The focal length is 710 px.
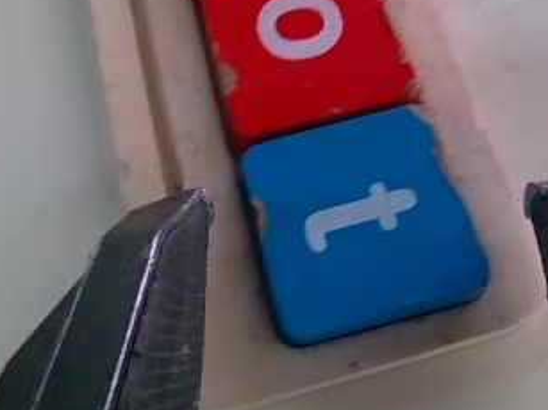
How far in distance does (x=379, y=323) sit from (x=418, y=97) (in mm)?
40

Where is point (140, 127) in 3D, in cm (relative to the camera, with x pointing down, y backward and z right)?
(-1.4, -12.7, -2.4)

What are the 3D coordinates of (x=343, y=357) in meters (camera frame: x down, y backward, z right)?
(0.022, -0.104, 0.010)

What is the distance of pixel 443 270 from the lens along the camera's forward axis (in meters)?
0.10

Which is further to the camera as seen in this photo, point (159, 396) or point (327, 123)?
point (327, 123)

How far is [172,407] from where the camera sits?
75mm

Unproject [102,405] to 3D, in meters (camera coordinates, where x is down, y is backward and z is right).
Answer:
(0.017, -0.061, -0.014)

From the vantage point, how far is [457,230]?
0.10 m

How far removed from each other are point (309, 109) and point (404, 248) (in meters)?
0.03

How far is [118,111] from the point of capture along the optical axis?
0.13 metres

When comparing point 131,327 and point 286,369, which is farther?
point 286,369

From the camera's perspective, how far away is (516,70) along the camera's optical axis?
130 millimetres

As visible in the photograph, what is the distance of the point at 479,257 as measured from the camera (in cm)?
10.2

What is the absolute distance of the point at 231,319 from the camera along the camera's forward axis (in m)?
0.11

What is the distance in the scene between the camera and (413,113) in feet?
0.38

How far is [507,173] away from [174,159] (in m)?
0.06

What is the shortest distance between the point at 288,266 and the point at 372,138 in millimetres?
25

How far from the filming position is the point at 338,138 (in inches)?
4.43

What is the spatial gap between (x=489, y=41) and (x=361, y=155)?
0.141ft
